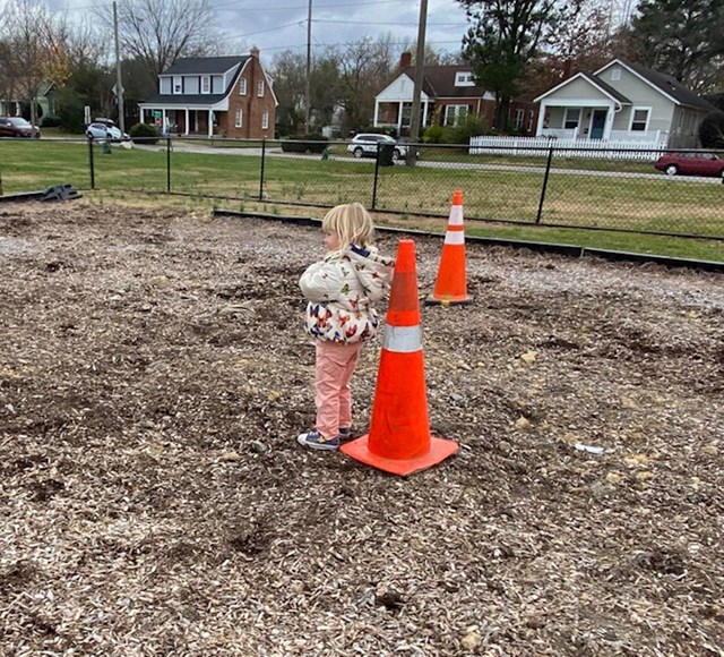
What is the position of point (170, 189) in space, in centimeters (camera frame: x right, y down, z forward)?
(-390, -282, 1291)

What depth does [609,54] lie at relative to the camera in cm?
4984

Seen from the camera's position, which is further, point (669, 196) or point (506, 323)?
point (669, 196)

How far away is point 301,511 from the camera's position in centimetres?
247

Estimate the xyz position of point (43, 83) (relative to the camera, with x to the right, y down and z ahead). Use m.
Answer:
(-25.02, -19.24, 49.91)

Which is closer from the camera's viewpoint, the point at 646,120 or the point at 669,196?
the point at 669,196

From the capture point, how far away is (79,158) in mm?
22109

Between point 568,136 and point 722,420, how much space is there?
136 feet

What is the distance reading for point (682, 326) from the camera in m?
5.04

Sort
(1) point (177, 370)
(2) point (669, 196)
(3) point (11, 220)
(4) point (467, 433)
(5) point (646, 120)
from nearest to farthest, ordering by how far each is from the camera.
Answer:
(4) point (467, 433) → (1) point (177, 370) → (3) point (11, 220) → (2) point (669, 196) → (5) point (646, 120)

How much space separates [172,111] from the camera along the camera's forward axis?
56219 mm

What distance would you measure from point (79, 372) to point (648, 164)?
66.3 ft

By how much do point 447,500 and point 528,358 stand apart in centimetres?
186

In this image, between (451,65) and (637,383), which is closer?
(637,383)

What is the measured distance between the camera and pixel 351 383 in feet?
12.2

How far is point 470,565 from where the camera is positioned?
2211mm

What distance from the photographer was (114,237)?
7754 millimetres

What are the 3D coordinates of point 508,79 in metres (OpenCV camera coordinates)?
(9.01, -15.28, 39.09)

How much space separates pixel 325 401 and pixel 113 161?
2114cm

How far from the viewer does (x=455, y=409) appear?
135 inches

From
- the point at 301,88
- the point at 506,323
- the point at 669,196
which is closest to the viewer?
the point at 506,323

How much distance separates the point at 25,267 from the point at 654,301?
5863mm

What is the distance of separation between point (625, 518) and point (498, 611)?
2.66 ft
